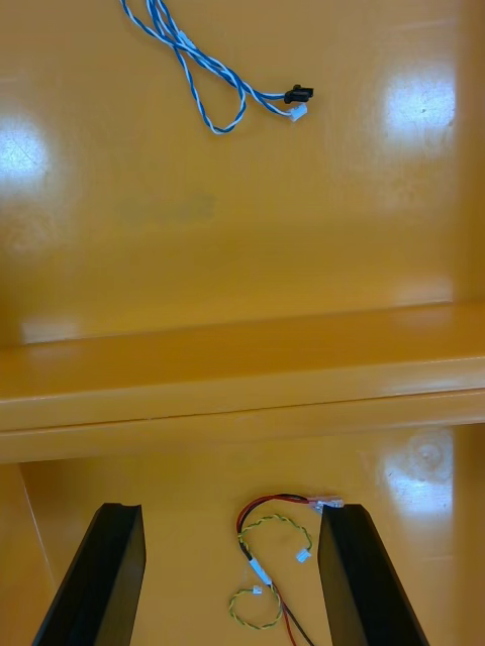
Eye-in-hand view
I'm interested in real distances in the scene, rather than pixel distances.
Point (19, 95) and point (458, 132) sit about 21.9 centimeters from each other.
Point (16, 533) and point (346, 78) sit about 32.0 centimeters from each other.
Point (182, 130) and point (427, 21) sit about 12.5 centimeters from each other.
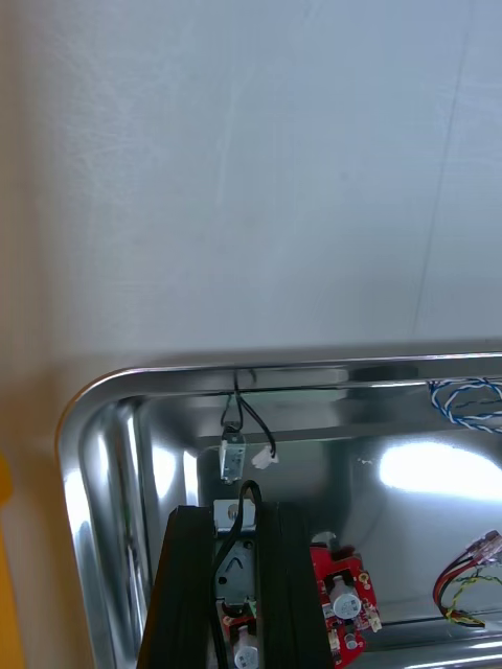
Point (176, 203) and point (432, 599) sit about 29.1 centimeters from each other.
Point (24, 498) and point (207, 180) sit about 18.7 centimeters from each other.
Point (291, 318) and point (46, 199) sit about 11.9 centimeters from each other.
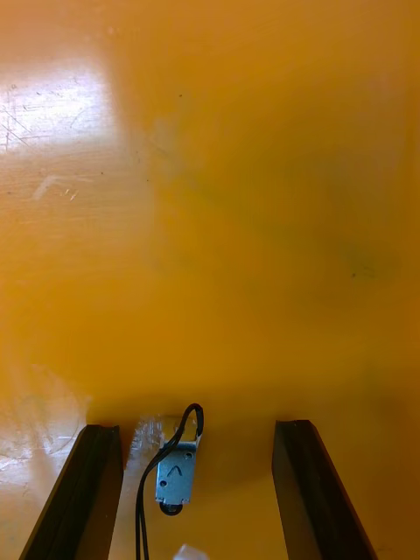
Point (234, 480) and point (269, 48) sit about 12.0 centimeters from each other.
Point (214, 207) and point (272, 510) sit about 9.9 centimeters from each other.
Point (17, 60) and point (77, 183) sit about 2.8 centimeters from each other.
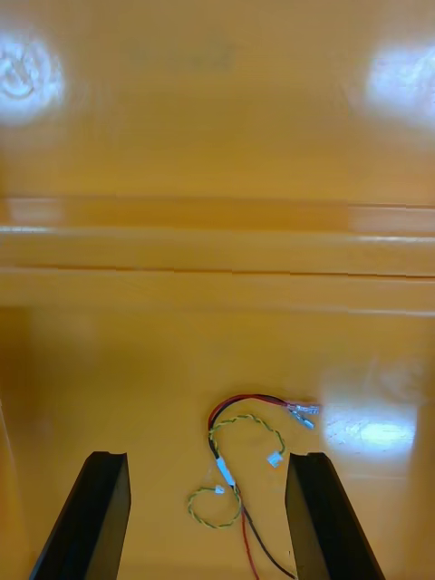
Point (143, 159) and point (375, 268) sit about 12.1 centimeters from each other.
Point (14, 449) and point (370, 501) sit about 24.7 centimeters from each other.
Point (268, 294) and point (33, 444) sit about 20.5 centimeters from each other.
